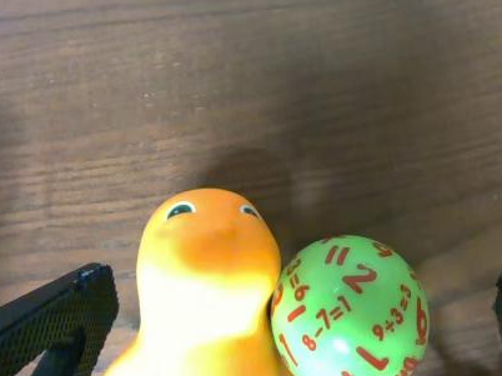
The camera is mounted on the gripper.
To shove the green numbered ball toward the middle of the image, which side of it do you press on, right or left?
Right
Hauling the yellow duck over to the green numbered ball, which side of the yellow duck is the trailing side, left or right?
Left
